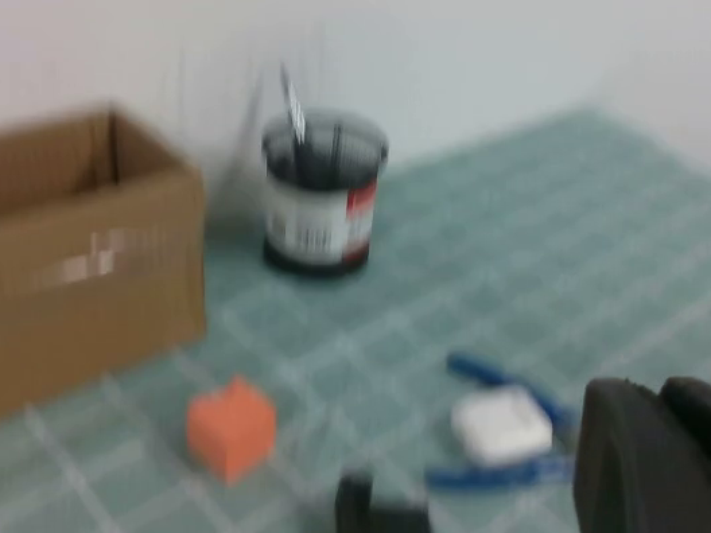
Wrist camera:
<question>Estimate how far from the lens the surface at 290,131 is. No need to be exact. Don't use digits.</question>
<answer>Sixty centimetres.</answer>
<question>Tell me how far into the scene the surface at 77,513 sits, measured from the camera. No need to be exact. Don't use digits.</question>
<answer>Forty-one centimetres.</answer>
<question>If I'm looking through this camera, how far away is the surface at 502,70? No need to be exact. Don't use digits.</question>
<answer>Seventy-six centimetres.</answer>
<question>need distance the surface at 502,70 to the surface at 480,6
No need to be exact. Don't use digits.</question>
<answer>Eight centimetres.</answer>
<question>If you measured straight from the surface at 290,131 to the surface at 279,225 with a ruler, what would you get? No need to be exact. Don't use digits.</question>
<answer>Seven centimetres.</answer>
